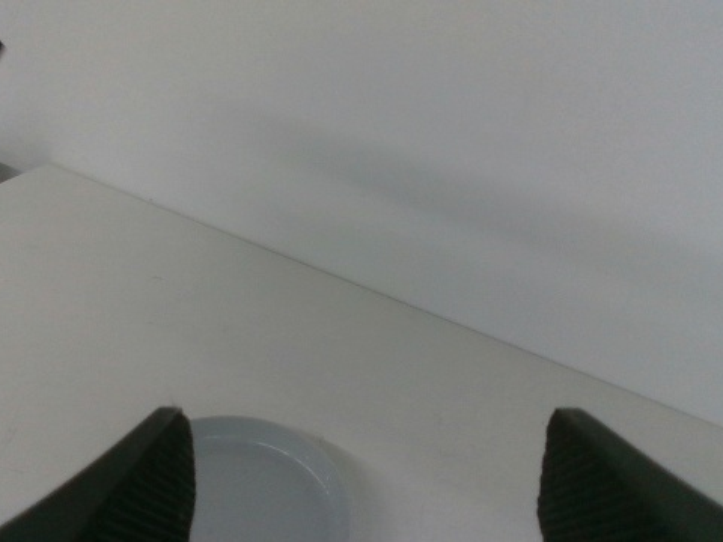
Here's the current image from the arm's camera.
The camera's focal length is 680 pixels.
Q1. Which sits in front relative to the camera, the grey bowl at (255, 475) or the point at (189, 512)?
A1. the point at (189, 512)

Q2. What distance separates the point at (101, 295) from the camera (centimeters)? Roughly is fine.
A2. 67 centimeters

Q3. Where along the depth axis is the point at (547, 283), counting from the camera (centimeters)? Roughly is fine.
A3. 64 centimeters

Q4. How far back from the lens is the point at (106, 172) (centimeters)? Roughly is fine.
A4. 89 centimeters

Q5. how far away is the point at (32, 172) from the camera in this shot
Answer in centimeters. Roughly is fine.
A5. 84 centimeters

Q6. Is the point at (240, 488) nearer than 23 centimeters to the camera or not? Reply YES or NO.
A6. NO

